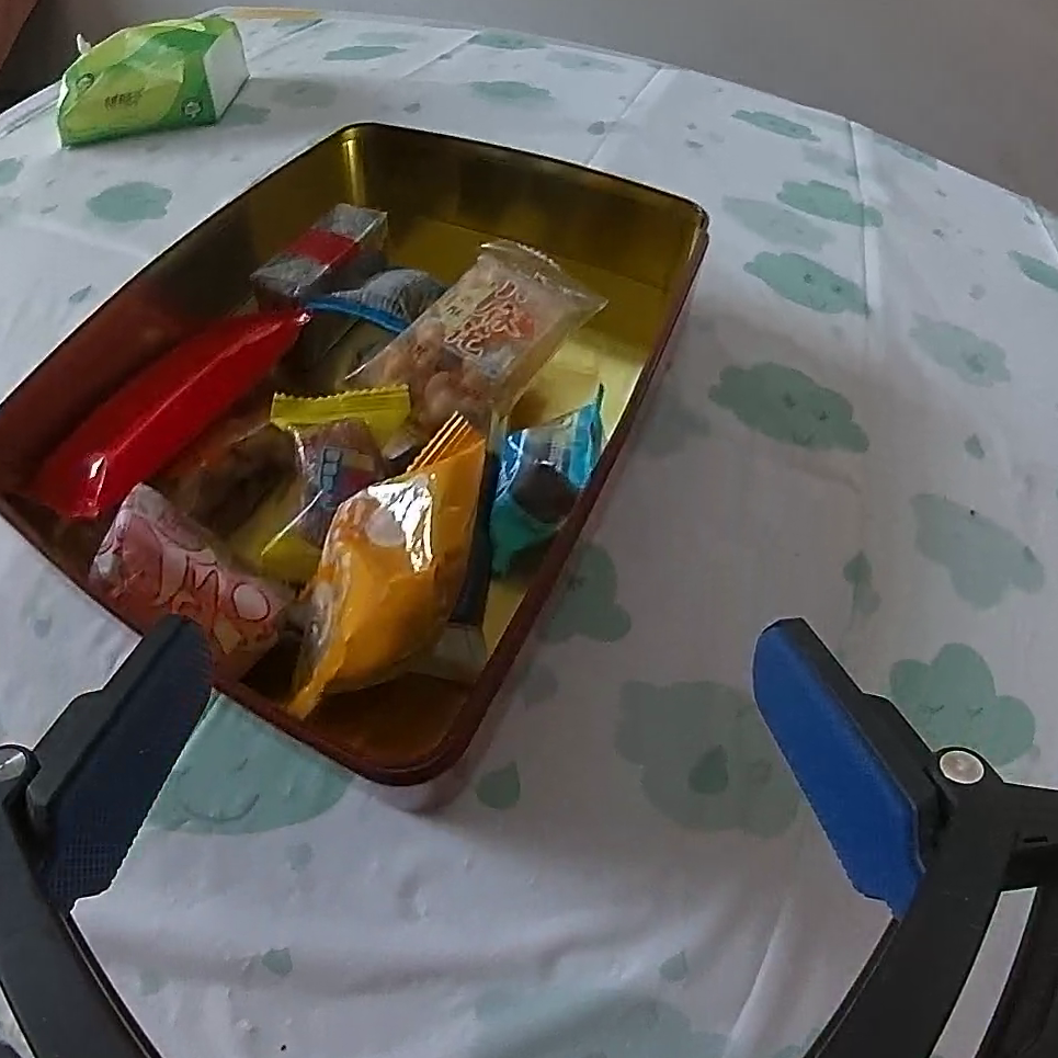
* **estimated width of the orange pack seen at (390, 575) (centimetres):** 3.1
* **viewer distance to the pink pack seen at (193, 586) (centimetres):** 15.0
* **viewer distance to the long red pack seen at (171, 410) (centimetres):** 19.3
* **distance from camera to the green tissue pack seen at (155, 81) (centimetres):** 38.7
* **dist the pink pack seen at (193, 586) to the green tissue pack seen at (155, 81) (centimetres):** 39.9
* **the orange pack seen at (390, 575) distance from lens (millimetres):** 135
